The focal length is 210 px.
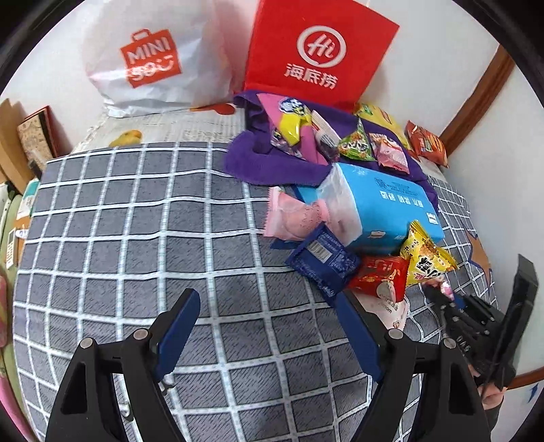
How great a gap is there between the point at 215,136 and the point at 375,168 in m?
0.253

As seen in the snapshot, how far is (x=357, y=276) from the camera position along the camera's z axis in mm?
176

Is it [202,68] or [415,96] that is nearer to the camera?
[202,68]

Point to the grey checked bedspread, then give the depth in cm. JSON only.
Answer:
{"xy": [119, 221], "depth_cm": 17.1}

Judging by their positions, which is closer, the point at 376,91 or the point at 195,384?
the point at 195,384

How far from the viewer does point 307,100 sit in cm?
33.0

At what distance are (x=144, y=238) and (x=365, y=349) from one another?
0.189m

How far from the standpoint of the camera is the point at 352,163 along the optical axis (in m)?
0.285

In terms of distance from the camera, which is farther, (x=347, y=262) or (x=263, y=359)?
(x=347, y=262)

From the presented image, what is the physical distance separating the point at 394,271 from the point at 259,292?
4.79 inches

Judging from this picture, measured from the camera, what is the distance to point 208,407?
0.372 ft

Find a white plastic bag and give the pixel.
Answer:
(153,58)

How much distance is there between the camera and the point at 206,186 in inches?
8.34

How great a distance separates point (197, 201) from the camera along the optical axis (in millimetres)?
202

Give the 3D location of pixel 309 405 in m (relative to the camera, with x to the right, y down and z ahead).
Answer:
(0.034, 0.138, 0.127)

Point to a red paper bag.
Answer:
(316, 51)

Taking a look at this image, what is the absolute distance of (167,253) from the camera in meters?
0.169

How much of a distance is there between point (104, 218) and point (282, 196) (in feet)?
0.608

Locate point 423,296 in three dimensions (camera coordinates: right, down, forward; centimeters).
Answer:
(20.2, 7.8, 20.8)

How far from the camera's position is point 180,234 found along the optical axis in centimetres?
18.0
